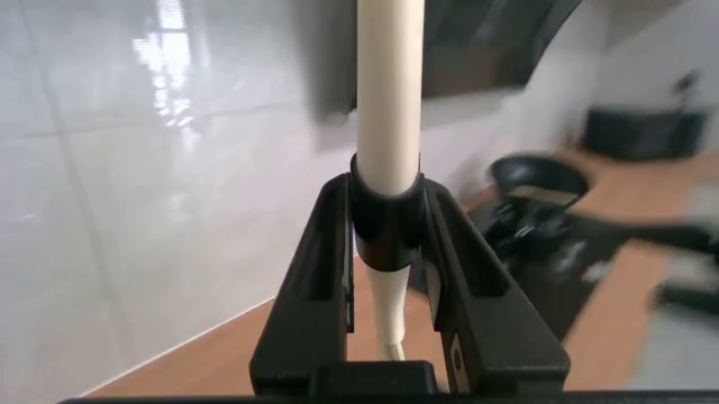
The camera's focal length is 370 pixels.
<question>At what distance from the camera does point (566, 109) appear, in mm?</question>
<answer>1566 mm</answer>
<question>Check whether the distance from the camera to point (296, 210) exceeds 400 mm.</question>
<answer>Yep</answer>
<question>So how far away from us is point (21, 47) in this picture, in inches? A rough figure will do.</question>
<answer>17 in</answer>
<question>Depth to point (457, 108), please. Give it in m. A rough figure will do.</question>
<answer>1.03 m</answer>
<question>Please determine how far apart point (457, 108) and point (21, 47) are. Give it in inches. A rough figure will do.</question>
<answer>36 in</answer>
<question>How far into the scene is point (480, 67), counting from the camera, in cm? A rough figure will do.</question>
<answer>92 cm</answer>
